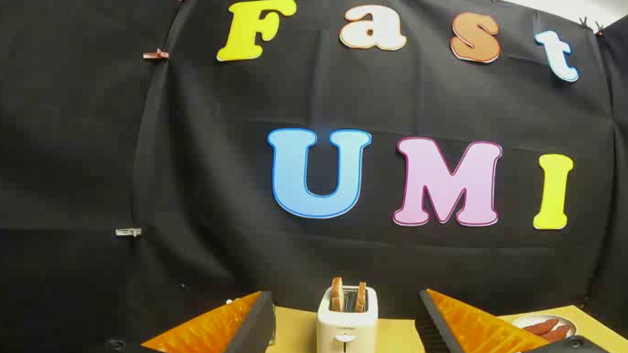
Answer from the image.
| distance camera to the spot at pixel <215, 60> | 97.0 cm |
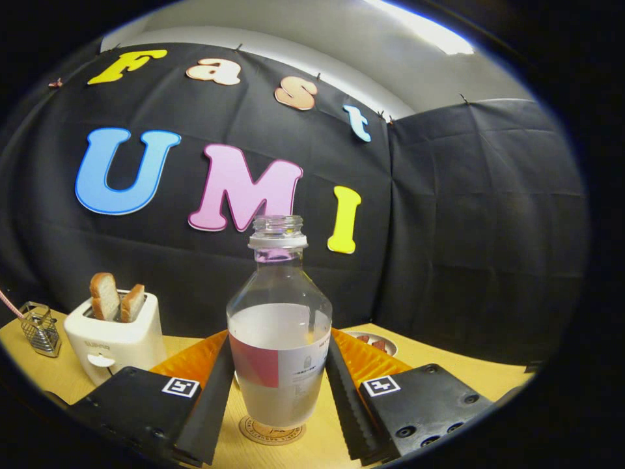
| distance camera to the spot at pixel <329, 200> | 81.8 cm |
